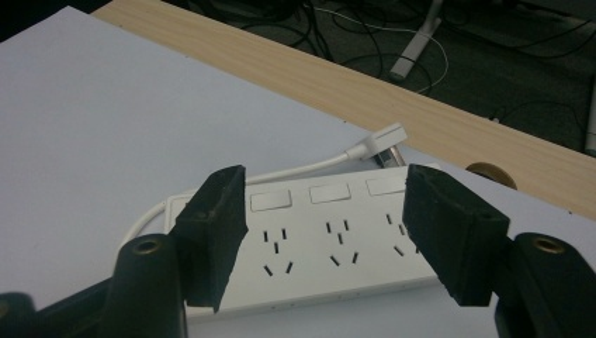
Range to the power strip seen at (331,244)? Estimated at 0.208 meters.
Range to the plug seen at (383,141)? Estimated at 0.246 meters.
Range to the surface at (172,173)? Estimated at 0.266 meters.
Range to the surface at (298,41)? Estimated at 1.426 meters.
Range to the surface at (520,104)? Estimated at 1.225 meters.
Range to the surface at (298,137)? Estimated at 0.291 meters.
